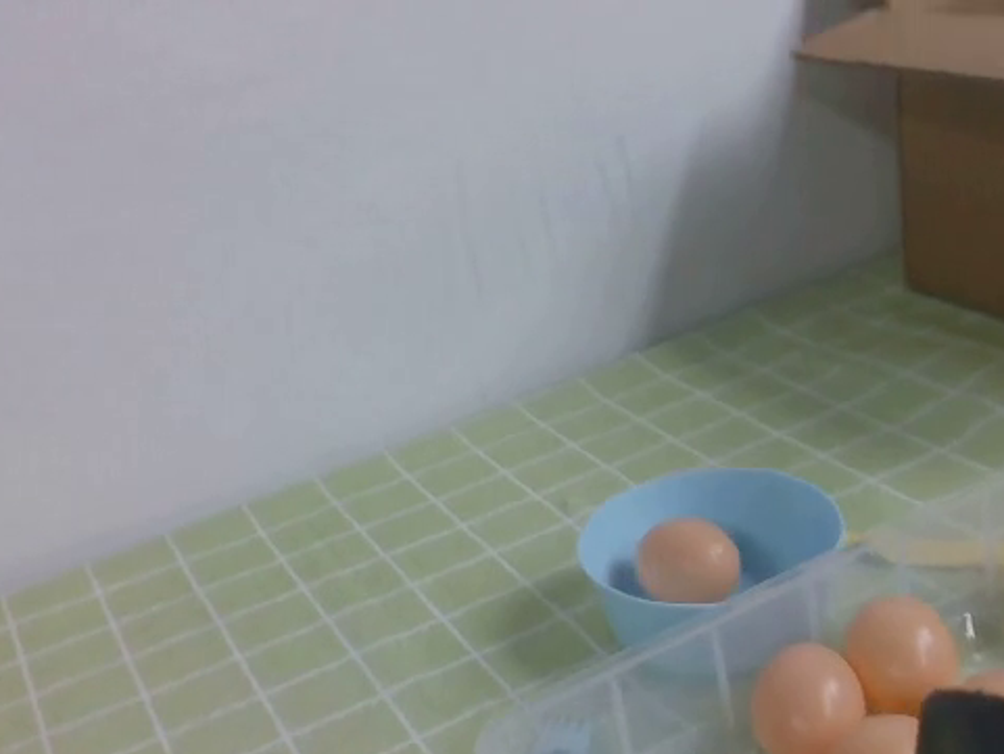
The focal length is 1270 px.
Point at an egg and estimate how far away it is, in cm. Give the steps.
Location: (804, 694)
Endpoints: (766, 753), (842, 656)
Size in the image = sqrt((842 - 766)**2 + (753 - 656)**2) = 123 px
True size ~ 4.7 cm
Distance = focal length * true size / size in the image = 1270 * 4.7 / 123 = 48.5 cm
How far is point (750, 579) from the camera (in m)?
0.605
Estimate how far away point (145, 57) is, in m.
0.653
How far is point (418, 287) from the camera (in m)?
0.777
